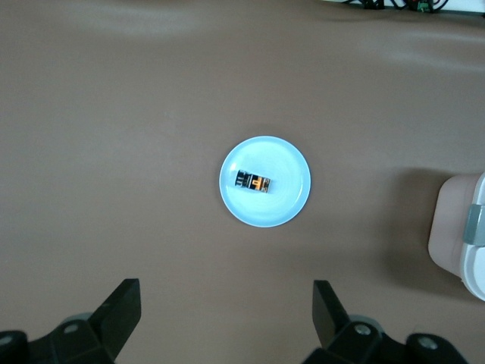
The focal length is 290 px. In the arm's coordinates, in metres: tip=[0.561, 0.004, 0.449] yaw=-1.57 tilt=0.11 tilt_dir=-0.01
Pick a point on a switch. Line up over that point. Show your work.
Switch: at (255, 182)
Spot straight below the gripper: (240, 220)
Gap right in the picture ≈ 0.030 m
Gap up in the picture ≈ 0.077 m
Picture right, in the arm's axes = (cos(yaw), sin(yaw)) = (cos(-1.57), sin(-1.57)) = (0.001, -1.000)
Picture up, in the arm's axes = (-sin(yaw), cos(yaw)) = (1.000, 0.001)
Move = gap right * picture right + gap up * picture up = 0.030 * (0.001, -1.000) + 0.077 * (1.000, 0.001) = (0.077, -0.030) m
Goal = tip + move = (0.561, 0.004) + (0.077, -0.030) = (0.638, -0.026) m
Distance to move = sqrt(0.077^2 + (-0.030)^2) = 0.083 m
Lined up before moving (within 0.02 m)? 0.083 >= 0.02, so no
